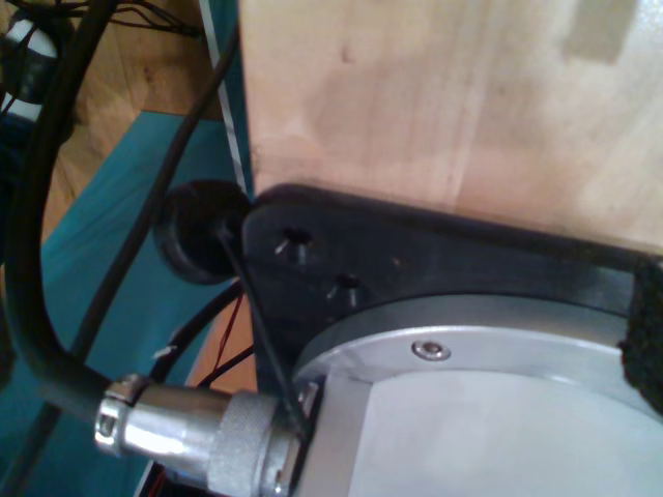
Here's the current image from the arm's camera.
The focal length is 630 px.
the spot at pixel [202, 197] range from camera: 14.5 centimetres
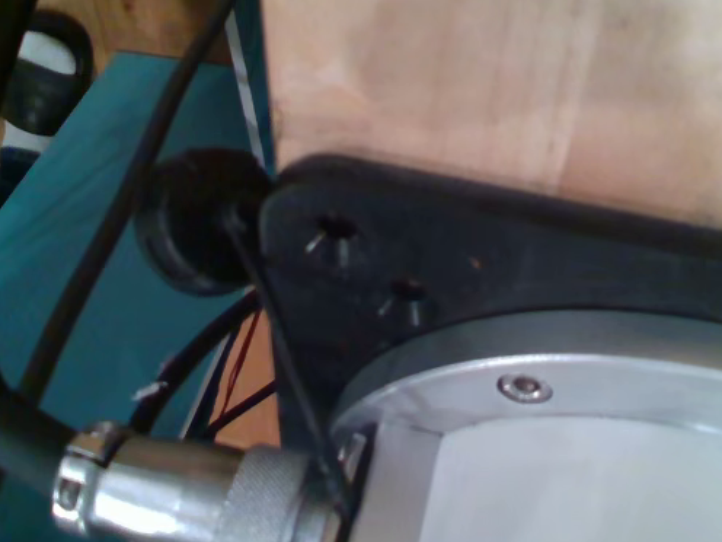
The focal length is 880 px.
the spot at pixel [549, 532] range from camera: 12.5 centimetres
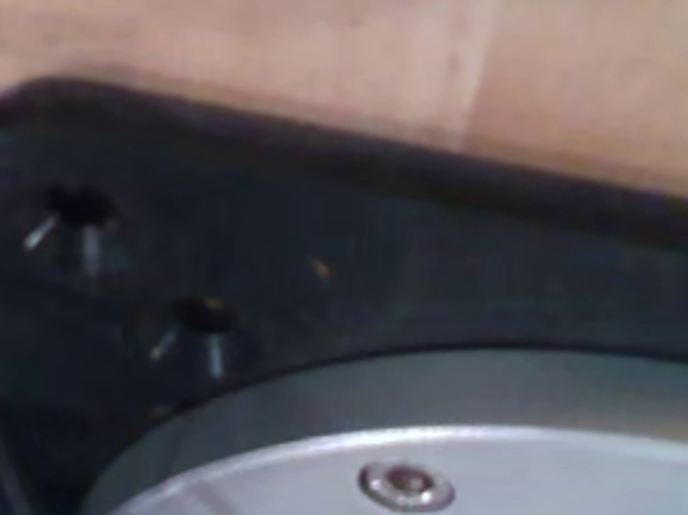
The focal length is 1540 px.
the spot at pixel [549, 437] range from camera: 13.2 centimetres
